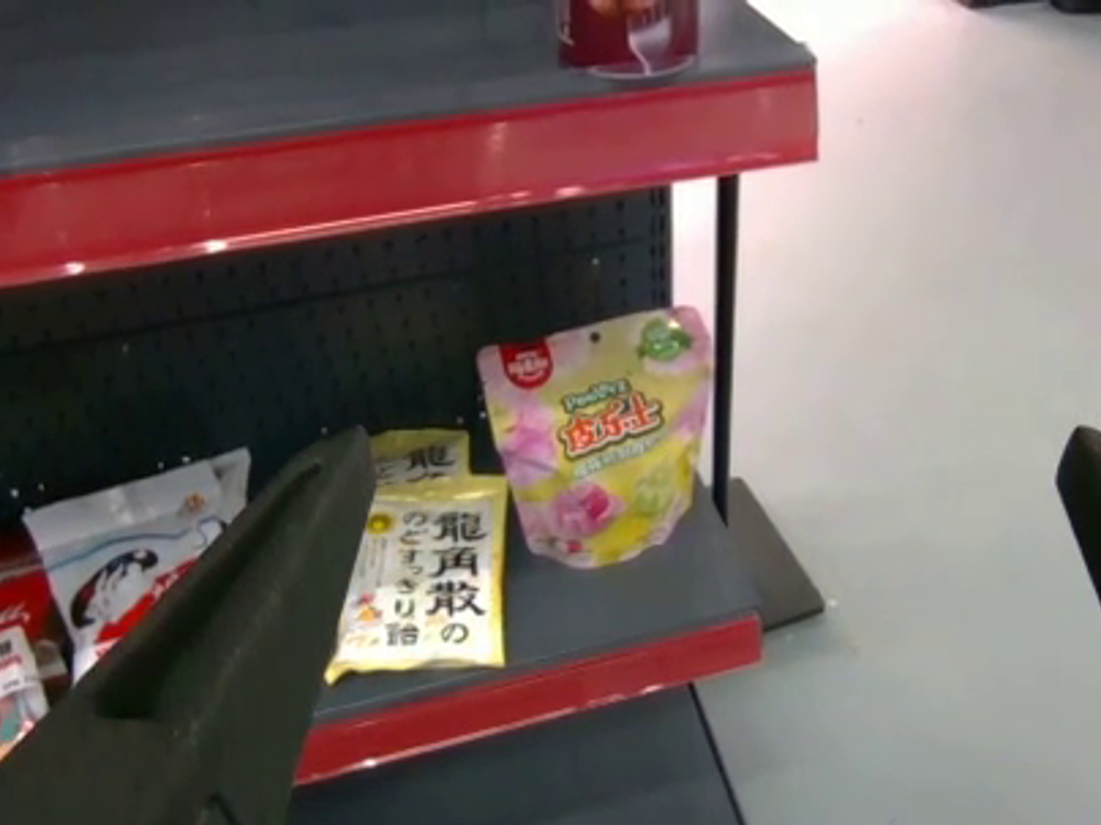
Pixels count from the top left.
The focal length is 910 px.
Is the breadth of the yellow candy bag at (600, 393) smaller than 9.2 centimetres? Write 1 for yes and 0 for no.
0
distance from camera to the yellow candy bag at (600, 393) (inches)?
Roughly 26.1 inches.
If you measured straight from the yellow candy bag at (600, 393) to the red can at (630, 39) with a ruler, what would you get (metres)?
0.301 metres or so.
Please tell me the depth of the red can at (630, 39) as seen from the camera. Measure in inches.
Around 15.3 inches.
